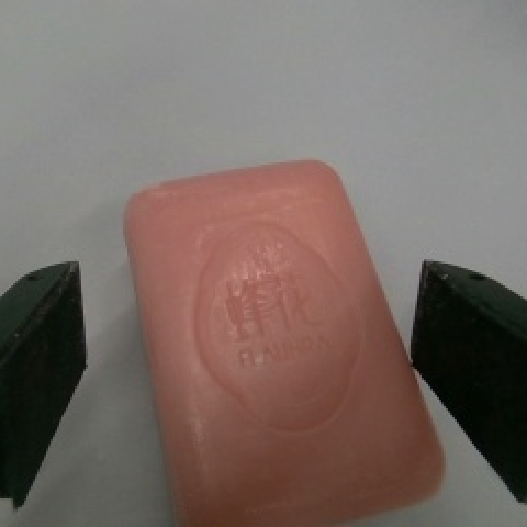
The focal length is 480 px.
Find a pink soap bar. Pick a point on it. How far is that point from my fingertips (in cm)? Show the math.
Where the fingertips would meet: pixel (240, 295), depth ≈ 11.4 cm
Pink soap bar: pixel (301, 444), depth ≈ 8.7 cm
Forward = object depth - fingertip depth = 8.7 - 11.4 = -2.7 cm
Right of the fingertips ≈ 0.9 cm
Down from the fingertips ≈ 2.6 cm
Distance = √(forward² + right² + down²) = √((-2.7)² + 0.9² + 2.6²) = 3.9 cm
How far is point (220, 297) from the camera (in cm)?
9.7
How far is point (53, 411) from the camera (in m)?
0.08
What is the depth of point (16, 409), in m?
0.07
